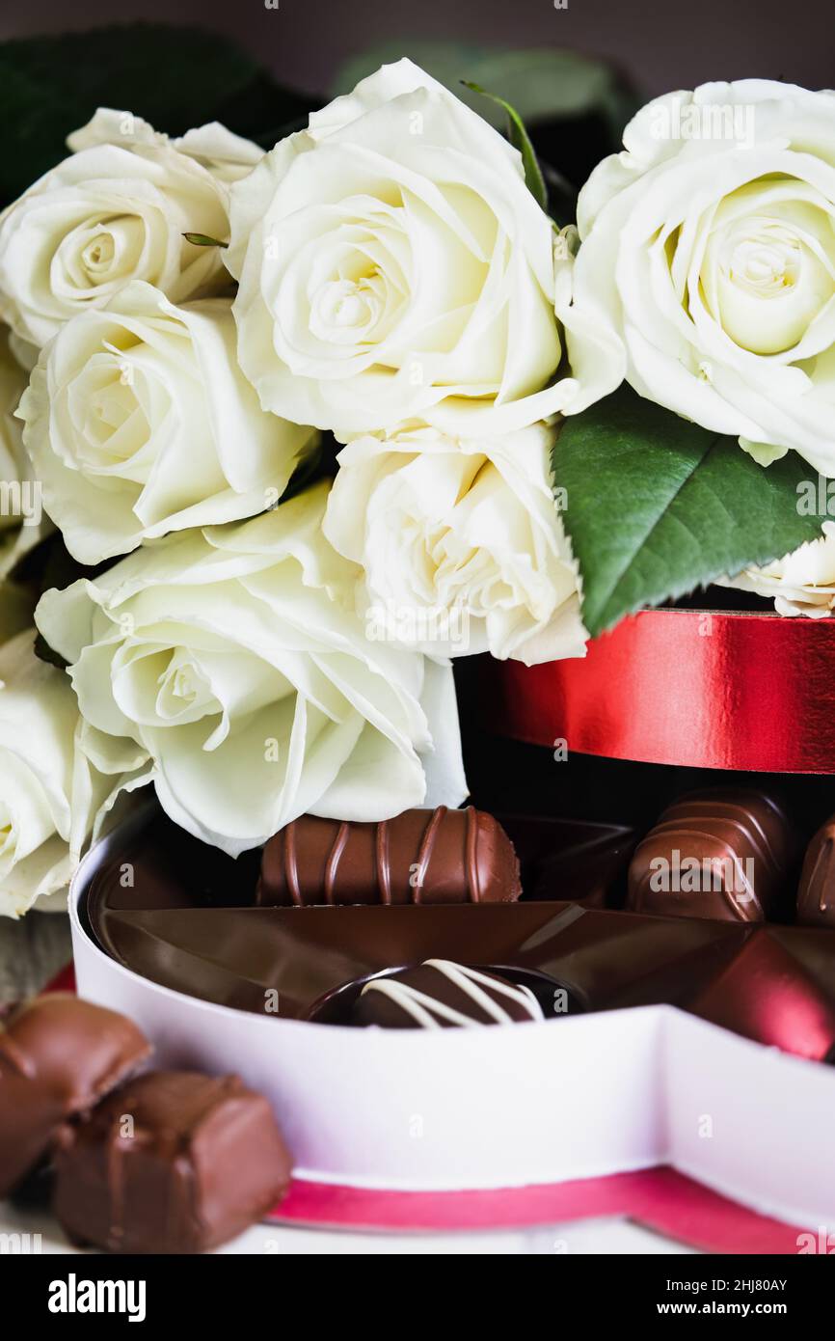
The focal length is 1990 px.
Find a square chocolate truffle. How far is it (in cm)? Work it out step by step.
Location: (171, 1165)
Edge pixels: (55, 1197), (281, 1136)
Size in the image = √((281 − 55)² + (1197 − 1136)²) = 234 px
Real size ≈ 2.8 cm
Distance = focal length × real size / size in the image = 1990 × 2.8 / 234 = 23.8 cm
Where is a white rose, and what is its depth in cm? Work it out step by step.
Location: (254, 680)
Edge pixels: (48, 591), (463, 780)
Size in the image = √((463 − 48)² + (780 − 591)²) = 456 px
Real size ≈ 6.7 cm
Distance = focal length × real size / size in the image = 1990 × 6.7 / 456 = 29.2 cm
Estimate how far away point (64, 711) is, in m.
0.310
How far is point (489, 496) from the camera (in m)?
0.274
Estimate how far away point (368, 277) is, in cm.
27.6
